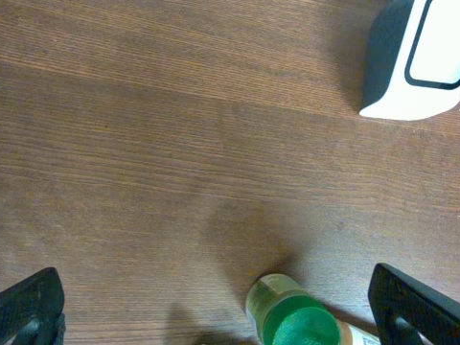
The fingertips would draw even with the green-lidded jar after a forward move of 11.6 centimeters.
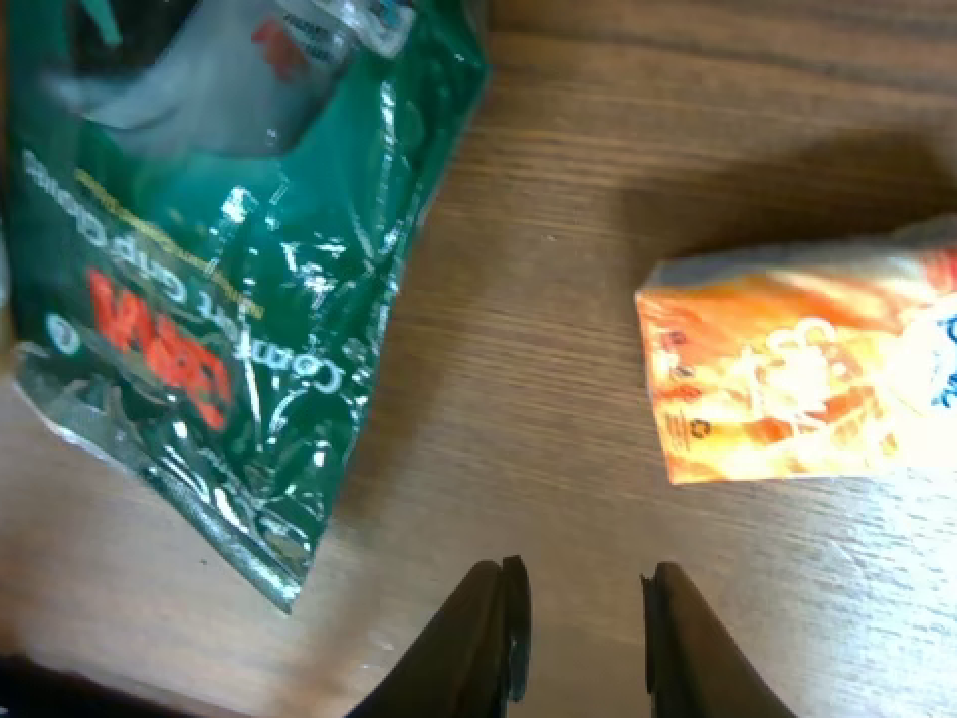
The fingertips would draw even with the green packet after a forward move of 8.9 centimeters.
